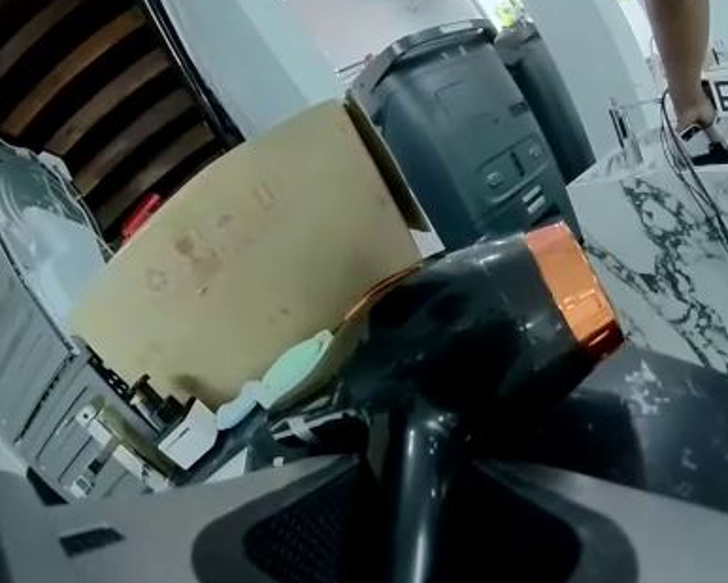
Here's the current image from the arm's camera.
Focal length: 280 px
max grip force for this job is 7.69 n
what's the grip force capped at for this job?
7.69 n
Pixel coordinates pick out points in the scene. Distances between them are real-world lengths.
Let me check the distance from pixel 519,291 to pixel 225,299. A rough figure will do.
around 38 cm
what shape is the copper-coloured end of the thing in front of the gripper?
a round, cylinder-like band
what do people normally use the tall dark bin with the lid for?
it's used for holding trash until it gets collected.
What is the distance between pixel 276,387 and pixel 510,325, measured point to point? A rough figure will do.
around 34 cm
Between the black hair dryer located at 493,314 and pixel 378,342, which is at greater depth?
pixel 378,342
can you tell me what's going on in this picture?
a gripper is up close to a black hair dryer with a copper-coloured end, with a cardboard box, dark wheelie bins and a marble-patterned surface behind it.
